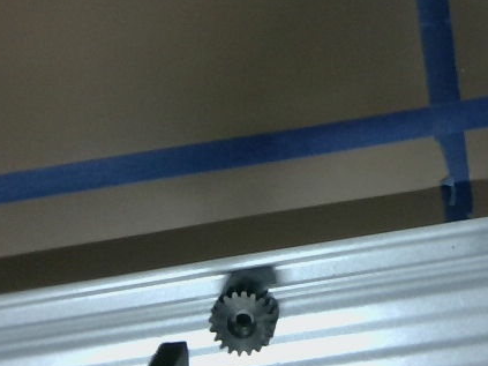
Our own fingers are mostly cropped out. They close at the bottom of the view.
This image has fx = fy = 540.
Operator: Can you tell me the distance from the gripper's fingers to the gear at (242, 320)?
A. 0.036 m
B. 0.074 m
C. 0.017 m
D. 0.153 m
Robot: A. 0.036 m
